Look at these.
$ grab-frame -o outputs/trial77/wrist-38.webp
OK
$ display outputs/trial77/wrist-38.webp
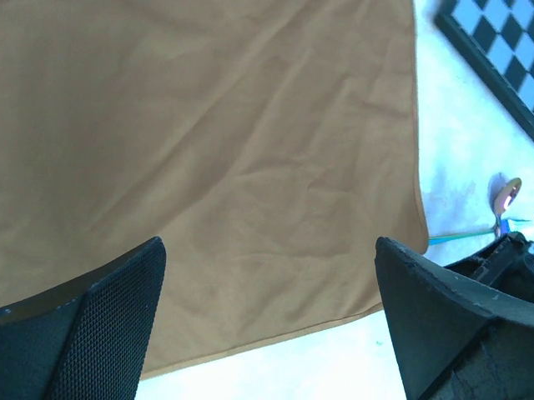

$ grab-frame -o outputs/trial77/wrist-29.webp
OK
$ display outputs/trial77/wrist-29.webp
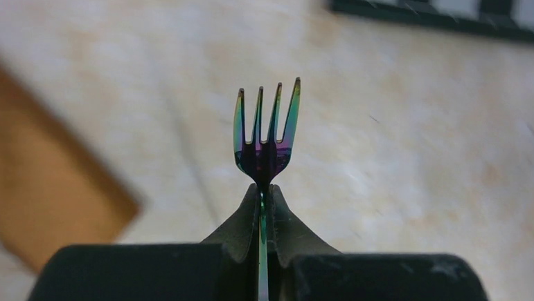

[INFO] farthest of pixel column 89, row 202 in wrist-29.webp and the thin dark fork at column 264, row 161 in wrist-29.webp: pixel column 89, row 202 in wrist-29.webp
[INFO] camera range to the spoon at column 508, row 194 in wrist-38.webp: 18.4 inches
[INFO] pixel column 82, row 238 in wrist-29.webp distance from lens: 8.7 inches
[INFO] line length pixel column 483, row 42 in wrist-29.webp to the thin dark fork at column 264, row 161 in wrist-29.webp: 10.3 inches
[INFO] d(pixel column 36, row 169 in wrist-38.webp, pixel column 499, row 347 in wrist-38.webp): 12.0 inches
